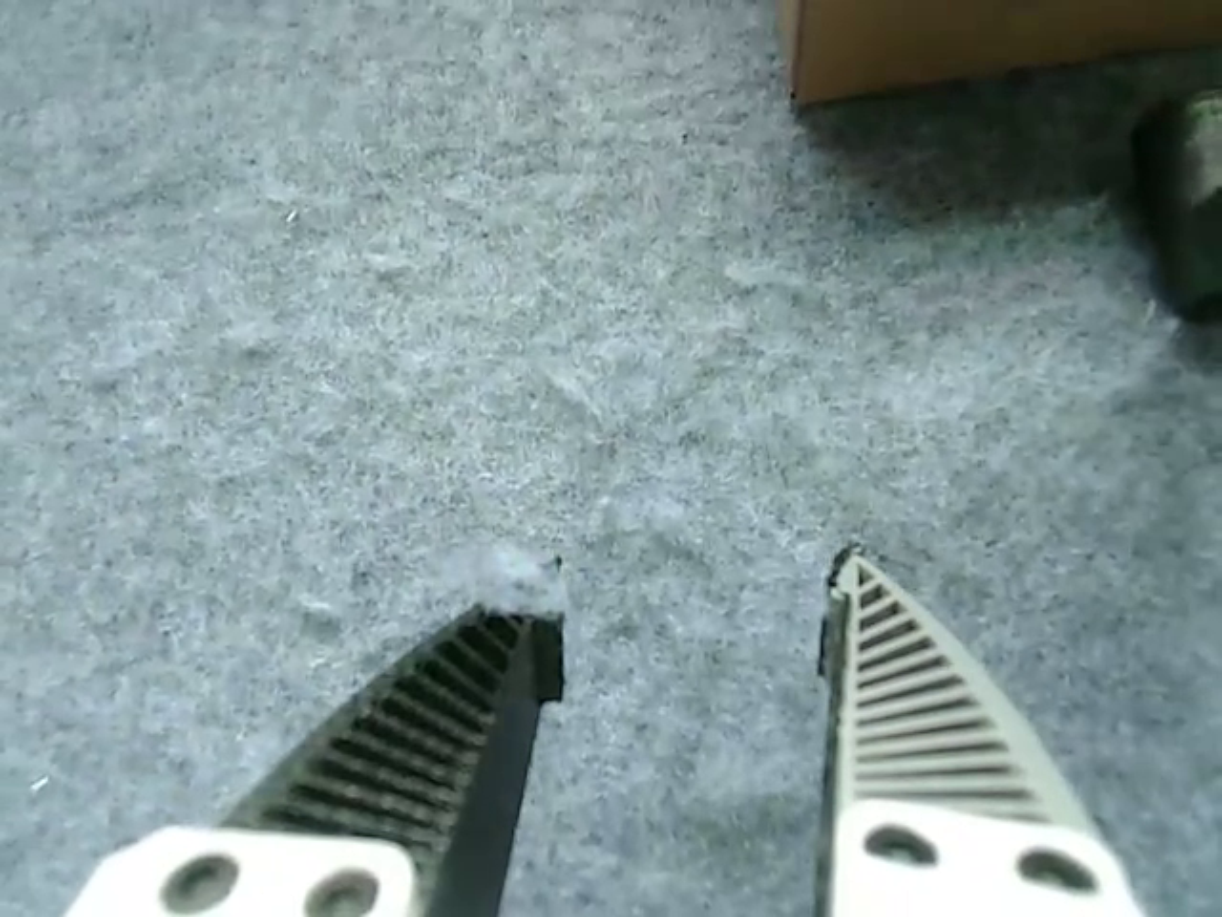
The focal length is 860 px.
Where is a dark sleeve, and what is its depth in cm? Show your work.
Pixel: (1188, 191)
Endpoints: (1176, 98), (1176, 308)
Size in pixels = 308 - 98 = 210 px
Real size: about 3.6 cm
Depth = focal length * real size / size in pixels = 860 * 3.6 / 210 = 14.7 cm
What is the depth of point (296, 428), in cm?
17.2
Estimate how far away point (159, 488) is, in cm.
17.5
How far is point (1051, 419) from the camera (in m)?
0.147
